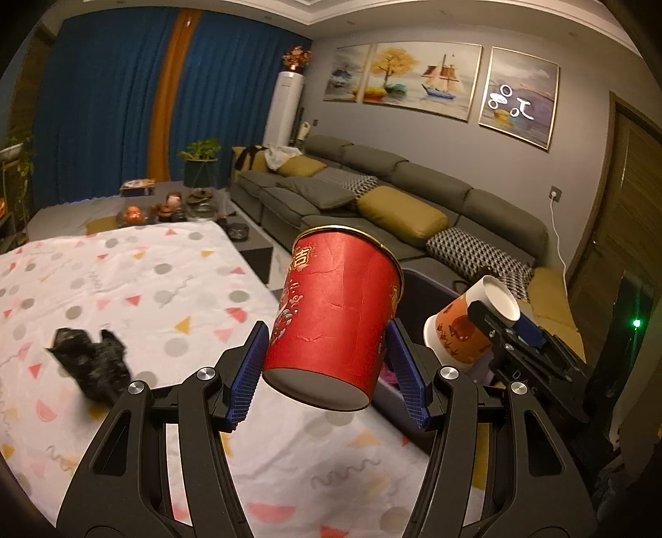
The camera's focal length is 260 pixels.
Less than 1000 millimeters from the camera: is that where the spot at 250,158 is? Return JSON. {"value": false}
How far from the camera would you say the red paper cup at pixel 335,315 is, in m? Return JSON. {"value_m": 0.099}
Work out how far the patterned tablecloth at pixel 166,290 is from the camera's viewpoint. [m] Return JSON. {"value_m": 0.332}
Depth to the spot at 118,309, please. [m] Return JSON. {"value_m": 0.263}
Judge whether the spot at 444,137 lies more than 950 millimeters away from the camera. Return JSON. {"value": true}
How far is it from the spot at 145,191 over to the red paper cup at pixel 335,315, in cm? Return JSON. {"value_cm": 177.5}
